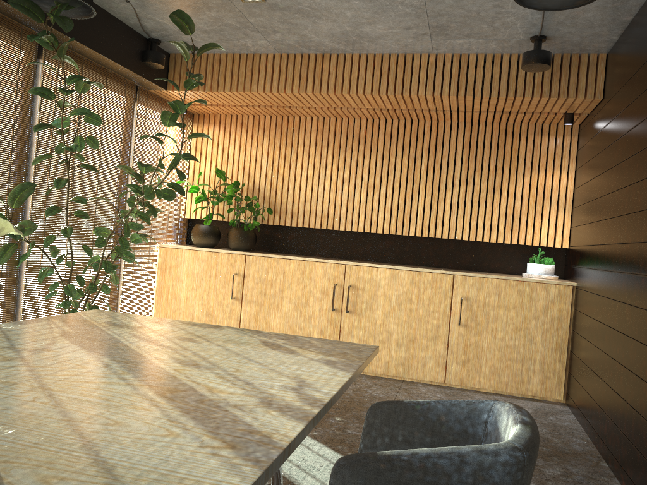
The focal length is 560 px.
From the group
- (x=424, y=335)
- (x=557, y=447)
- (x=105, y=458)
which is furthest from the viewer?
(x=424, y=335)

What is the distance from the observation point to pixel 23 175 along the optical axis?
15.8 feet

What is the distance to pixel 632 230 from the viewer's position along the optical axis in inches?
160

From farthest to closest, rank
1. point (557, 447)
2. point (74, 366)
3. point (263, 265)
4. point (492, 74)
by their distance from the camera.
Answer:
point (263, 265) → point (492, 74) → point (557, 447) → point (74, 366)

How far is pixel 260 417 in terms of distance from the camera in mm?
1709

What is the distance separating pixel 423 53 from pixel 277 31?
1.50 metres

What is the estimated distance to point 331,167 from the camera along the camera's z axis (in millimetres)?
7154

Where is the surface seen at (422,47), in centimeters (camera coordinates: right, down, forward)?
(99, -195, 558)

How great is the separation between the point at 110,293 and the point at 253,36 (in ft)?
10.3

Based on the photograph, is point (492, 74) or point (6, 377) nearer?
point (6, 377)

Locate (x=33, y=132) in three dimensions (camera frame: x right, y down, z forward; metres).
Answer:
(-2.55, -0.97, 4.93)

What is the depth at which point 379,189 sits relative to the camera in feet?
23.0

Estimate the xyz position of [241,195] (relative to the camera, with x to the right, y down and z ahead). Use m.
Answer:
(-1.09, -0.63, 7.46)

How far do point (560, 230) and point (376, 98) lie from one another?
2.61 m

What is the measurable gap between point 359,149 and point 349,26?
203 centimetres

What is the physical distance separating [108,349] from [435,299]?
434 cm

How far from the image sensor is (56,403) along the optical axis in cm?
168

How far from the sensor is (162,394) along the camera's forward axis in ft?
6.12

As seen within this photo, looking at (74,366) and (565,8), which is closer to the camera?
(74,366)

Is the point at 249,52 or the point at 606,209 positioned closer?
the point at 606,209

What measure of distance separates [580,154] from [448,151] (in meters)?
1.50

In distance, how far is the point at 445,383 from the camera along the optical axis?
6160 millimetres

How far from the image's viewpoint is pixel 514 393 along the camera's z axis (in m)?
6.01
